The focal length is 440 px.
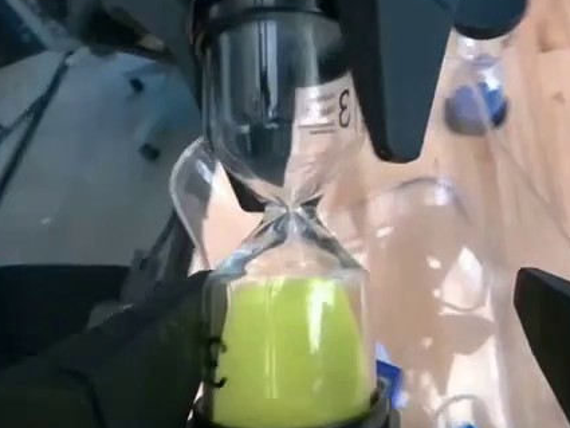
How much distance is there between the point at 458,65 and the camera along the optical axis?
13.21 inches

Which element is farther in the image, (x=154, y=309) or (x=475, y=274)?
(x=475, y=274)

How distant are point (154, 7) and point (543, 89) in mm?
296

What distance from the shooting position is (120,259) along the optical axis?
1363mm

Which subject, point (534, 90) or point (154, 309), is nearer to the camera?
point (154, 309)

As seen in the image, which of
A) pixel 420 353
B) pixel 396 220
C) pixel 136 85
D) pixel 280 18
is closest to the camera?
pixel 280 18

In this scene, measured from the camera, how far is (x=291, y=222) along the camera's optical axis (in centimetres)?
9.3

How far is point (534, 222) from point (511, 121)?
0.083 meters

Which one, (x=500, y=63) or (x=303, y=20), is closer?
(x=303, y=20)

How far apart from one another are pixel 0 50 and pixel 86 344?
2.530 metres

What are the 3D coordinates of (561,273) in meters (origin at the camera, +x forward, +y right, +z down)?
(0.243, 0.166, 0.036)

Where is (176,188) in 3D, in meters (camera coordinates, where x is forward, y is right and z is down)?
(0.364, -0.086, -0.021)

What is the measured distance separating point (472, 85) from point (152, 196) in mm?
1260

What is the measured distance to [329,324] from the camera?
84 mm

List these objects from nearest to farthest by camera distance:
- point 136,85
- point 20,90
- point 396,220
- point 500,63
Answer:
point 396,220
point 500,63
point 136,85
point 20,90

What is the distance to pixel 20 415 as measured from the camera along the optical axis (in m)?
0.050

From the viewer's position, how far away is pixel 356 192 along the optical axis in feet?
1.025

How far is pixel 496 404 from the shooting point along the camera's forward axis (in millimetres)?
223

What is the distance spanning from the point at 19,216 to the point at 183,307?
1.737m

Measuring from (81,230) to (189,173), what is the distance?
1.243m

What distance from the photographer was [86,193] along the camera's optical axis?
1541 mm

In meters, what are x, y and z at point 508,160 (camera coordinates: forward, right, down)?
(0.287, 0.157, -0.038)

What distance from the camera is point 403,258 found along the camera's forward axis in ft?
0.912
